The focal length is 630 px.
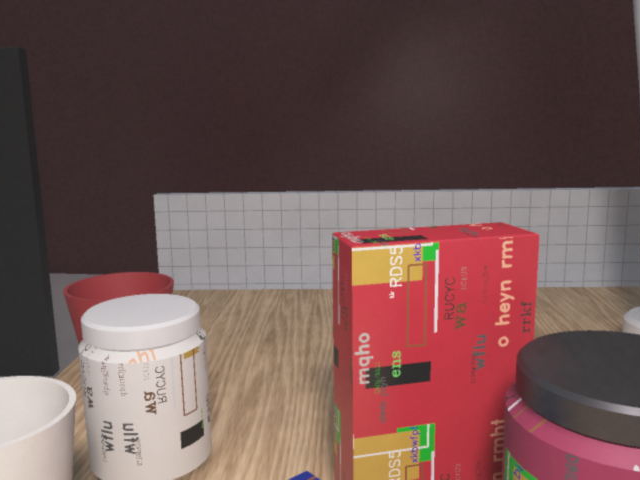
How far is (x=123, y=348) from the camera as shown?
0.359 metres

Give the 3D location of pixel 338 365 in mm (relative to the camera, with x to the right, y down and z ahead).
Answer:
(10, 65, 326)

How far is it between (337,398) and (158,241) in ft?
2.010

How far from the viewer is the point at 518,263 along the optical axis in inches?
12.19

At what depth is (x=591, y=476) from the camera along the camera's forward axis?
21.7 centimetres

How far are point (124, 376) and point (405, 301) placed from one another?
17.1 cm

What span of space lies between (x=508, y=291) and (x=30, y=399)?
0.248 m

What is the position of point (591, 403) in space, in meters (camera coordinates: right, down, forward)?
(0.094, 0.056, 0.217)

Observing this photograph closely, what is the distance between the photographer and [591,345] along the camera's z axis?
0.875 feet

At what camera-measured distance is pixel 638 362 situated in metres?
0.248

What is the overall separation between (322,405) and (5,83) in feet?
6.745

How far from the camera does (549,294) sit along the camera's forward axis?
30.13 inches

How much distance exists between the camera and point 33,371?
2.324 m

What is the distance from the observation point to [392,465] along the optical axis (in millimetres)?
315

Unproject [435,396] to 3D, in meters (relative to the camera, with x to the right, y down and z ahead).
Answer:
(0.057, 0.078, 0.313)

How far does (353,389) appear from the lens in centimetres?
30.2
